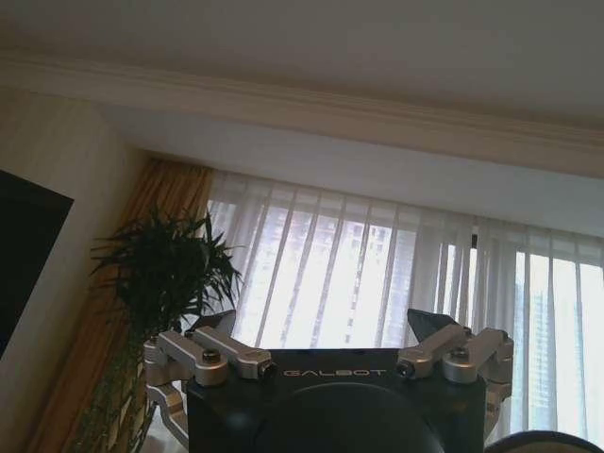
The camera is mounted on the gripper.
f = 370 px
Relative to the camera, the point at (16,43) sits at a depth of 217.1 cm.
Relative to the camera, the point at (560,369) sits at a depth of 231.9 cm.
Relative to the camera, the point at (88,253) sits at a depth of 240.6 cm.
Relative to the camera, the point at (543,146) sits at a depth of 183.1 cm.
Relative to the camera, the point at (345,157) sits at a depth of 212.1 cm.
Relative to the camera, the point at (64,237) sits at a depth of 218.6 cm.
